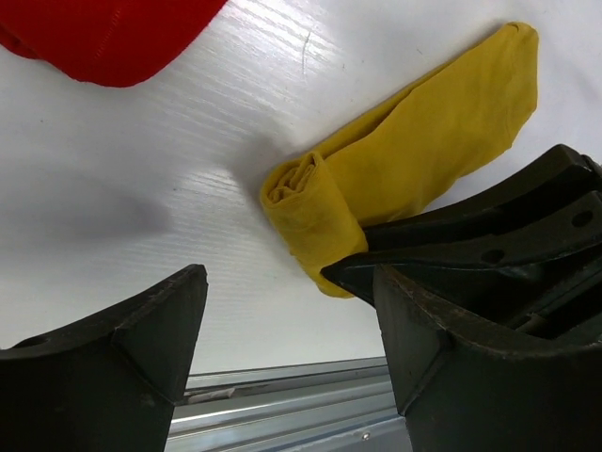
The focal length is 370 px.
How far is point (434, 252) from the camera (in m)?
0.166
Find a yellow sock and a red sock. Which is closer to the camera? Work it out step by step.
Yellow sock: pixel (396, 157), depth: about 19.8 cm
Red sock: pixel (109, 42), depth: about 11.1 cm
Depths: 11.1 < 19.8
Closer: red sock
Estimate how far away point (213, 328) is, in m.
0.207
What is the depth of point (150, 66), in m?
0.119
